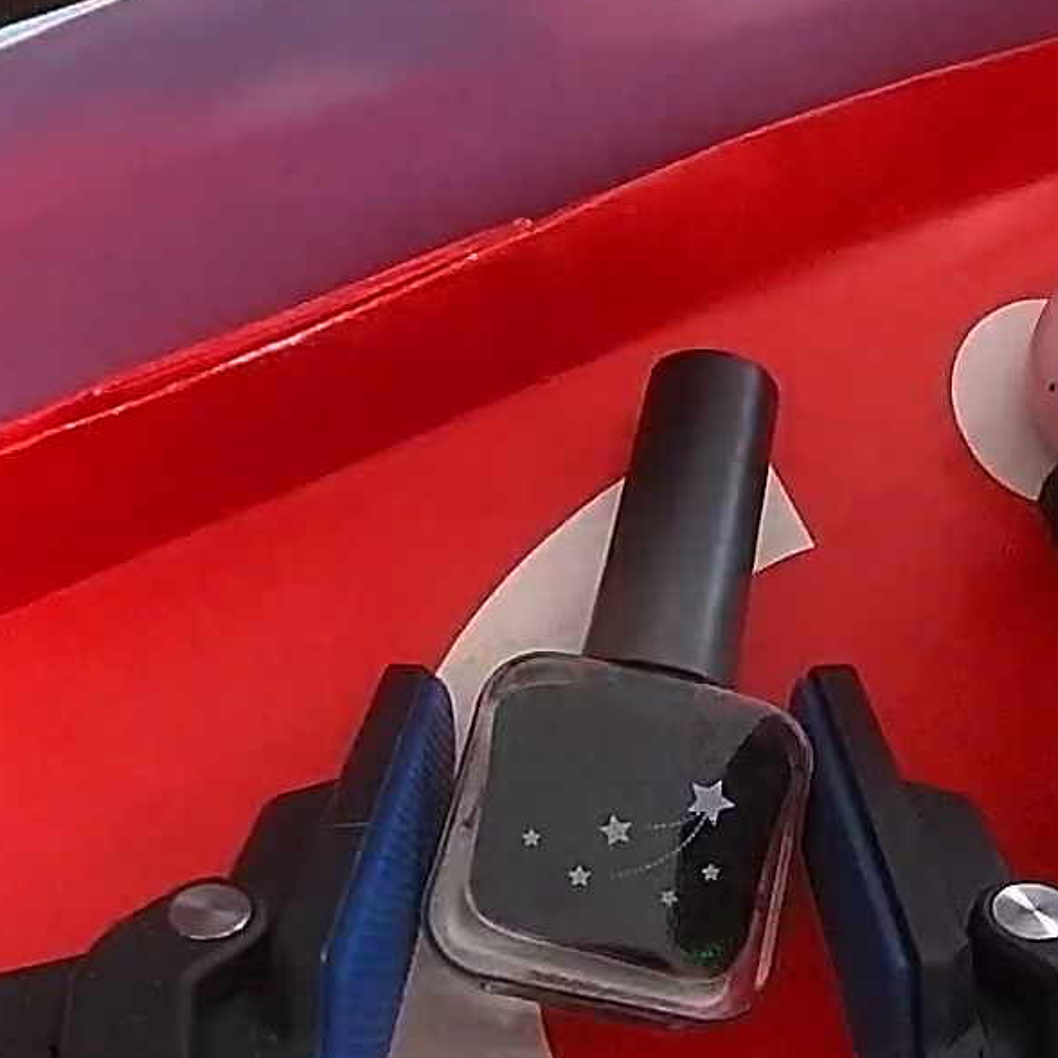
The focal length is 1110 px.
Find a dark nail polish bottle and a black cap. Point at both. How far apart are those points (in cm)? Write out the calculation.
Dark nail polish bottle: at (627, 797), depth ~ 10.0 cm
Black cap: at (688, 522), depth ~ 11.9 cm
Gap in the image plane ~ 2.5 cm
Depth gap = 11.9 - 10.0 = 1.9 cm
Distance = sqrt(gap in the image plane**2 + depth gap**2) = sqrt(2.5**2 + 1.9**2) = 3.1 cm
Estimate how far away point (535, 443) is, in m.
0.14
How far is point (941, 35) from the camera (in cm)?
13.7
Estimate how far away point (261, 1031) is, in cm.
6.8
